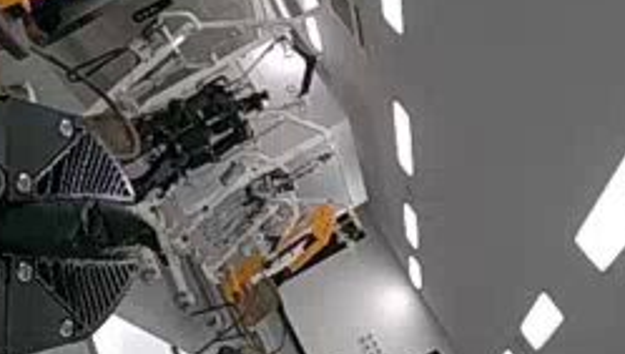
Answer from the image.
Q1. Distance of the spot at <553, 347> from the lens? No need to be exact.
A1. Approximately 5.03 meters.

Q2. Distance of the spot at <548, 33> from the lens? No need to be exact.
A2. Approximately 2.88 meters.

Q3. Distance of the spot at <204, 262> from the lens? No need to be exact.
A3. Approximately 5.67 meters.

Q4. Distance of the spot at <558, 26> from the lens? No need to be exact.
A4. Approximately 2.76 meters.

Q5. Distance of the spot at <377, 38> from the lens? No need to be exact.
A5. Approximately 5.36 meters.

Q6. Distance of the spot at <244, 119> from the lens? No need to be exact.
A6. Approximately 3.42 meters.

